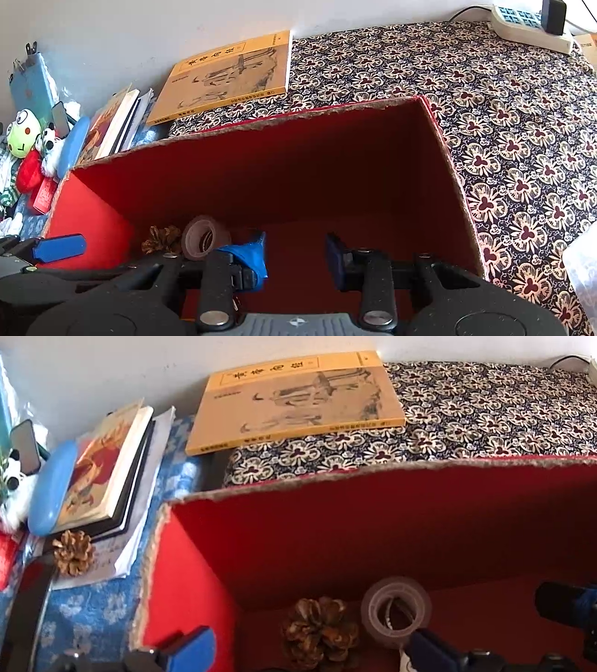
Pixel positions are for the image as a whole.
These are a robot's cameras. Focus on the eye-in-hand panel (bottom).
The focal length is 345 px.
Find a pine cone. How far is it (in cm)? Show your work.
Position in the image: (320, 634)
Edge pixels: (284, 625), (357, 644)
Span in the image = √((357 − 284)² + (644 − 625)²) = 75 px
Real span ≈ 4.4 cm
Depth = focal length × real span / span in the image = 345 × 4.4 / 75 = 20.2 cm
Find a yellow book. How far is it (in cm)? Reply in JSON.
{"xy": [297, 401], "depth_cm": 37.9}
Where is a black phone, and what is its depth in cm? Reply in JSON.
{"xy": [25, 625], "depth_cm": 28.0}
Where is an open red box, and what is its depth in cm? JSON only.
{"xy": [191, 574], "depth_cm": 16.7}
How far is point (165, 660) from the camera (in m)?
0.10
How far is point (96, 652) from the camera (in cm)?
25.8
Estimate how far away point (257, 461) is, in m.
0.35
